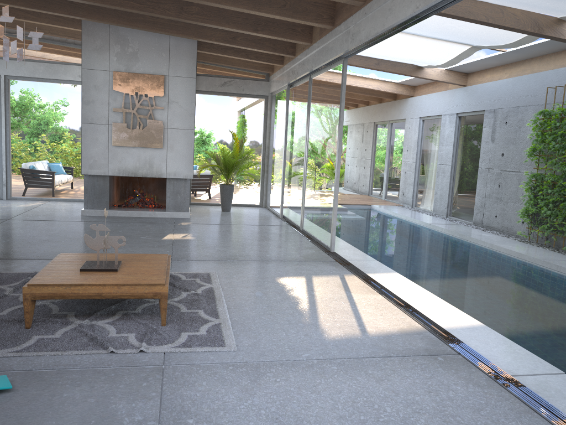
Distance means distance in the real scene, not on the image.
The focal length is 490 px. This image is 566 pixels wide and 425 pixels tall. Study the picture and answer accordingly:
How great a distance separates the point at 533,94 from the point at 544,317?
5.63 metres

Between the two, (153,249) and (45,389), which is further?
(153,249)

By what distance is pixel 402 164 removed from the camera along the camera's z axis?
14204mm

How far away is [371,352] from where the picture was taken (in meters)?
3.61

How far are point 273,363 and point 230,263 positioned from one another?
2.87 meters

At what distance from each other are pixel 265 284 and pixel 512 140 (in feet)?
21.9

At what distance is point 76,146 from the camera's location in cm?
1102

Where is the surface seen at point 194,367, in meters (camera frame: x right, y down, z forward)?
(-0.58, 1.01, 3.21)

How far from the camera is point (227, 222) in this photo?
9376 millimetres

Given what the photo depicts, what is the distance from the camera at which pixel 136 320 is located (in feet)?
13.0

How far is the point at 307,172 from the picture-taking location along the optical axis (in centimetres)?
859

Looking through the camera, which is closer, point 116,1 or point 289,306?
point 289,306

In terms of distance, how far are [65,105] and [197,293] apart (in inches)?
314

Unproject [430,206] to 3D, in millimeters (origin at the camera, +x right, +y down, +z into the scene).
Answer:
(3831, -165, 12700)

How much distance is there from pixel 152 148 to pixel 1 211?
304 cm

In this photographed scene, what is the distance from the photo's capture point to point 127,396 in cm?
280

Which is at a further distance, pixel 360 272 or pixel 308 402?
pixel 360 272

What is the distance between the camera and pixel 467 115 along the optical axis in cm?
1116

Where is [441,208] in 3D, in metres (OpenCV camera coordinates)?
(3.90, -0.10, 12.02)

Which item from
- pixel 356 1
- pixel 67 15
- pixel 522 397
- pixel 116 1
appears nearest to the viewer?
pixel 522 397

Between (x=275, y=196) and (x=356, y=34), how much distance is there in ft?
17.7

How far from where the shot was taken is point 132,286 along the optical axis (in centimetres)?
377

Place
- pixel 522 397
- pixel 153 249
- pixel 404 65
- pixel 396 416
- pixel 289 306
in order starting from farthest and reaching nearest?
1. pixel 404 65
2. pixel 153 249
3. pixel 289 306
4. pixel 522 397
5. pixel 396 416
